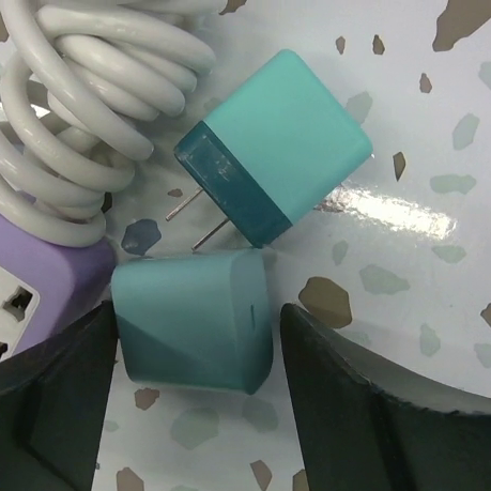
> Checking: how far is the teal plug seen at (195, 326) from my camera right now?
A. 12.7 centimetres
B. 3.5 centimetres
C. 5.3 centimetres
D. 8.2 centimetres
A
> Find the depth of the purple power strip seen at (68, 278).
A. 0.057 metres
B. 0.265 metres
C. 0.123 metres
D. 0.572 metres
C
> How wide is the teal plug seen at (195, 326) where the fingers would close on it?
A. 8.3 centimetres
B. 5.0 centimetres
B
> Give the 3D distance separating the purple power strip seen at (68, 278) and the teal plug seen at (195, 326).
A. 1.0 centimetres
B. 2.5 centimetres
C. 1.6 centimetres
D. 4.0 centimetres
D
